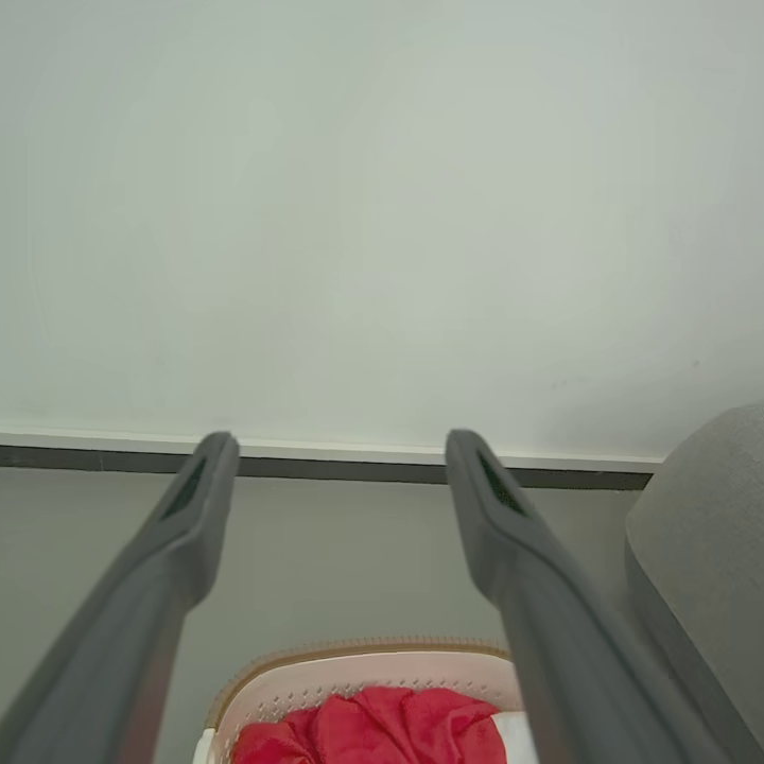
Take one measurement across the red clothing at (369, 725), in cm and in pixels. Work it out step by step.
Actual span ≈ 19.9 cm
Edges: (249, 725), (493, 725)
Span in the image = 493 − 249 = 244 px
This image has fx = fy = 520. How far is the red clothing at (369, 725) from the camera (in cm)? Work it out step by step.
Distance from the camera = focal length × actual span ÷ span in the image = 520 × 19.9 ÷ 244 = 42.4 cm
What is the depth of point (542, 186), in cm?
60.6
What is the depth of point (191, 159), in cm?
55.8
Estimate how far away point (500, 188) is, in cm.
60.3
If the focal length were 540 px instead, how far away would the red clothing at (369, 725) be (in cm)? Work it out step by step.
Distance from the camera = focal length × actual span ÷ span in the image = 540 × 19.9 ÷ 244 = 44.0 cm
